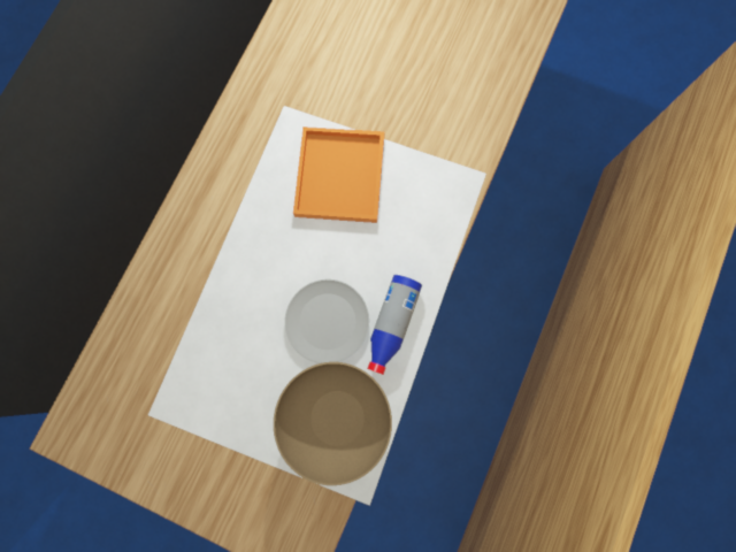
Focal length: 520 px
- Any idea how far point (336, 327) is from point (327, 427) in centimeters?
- 16.9cm
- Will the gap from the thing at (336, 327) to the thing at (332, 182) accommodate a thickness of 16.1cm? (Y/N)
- N
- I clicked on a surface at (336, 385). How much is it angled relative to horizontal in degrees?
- 39°
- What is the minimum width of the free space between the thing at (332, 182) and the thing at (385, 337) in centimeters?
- 10.6cm
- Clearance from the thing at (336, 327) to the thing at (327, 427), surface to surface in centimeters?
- 2.3cm
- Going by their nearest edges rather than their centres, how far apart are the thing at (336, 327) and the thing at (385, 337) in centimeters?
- 1.0cm
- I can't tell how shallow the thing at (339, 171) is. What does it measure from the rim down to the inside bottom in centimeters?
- 1.6cm
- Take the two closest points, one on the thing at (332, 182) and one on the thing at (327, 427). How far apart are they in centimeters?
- 26.1cm
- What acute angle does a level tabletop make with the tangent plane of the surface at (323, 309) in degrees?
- 0°
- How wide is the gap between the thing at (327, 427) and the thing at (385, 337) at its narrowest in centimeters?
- 1.5cm
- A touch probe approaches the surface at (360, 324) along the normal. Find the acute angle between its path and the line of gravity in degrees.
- 24°
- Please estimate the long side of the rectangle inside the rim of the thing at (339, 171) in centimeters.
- 15.4cm
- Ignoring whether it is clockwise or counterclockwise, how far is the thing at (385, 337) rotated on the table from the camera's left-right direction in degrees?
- 70°
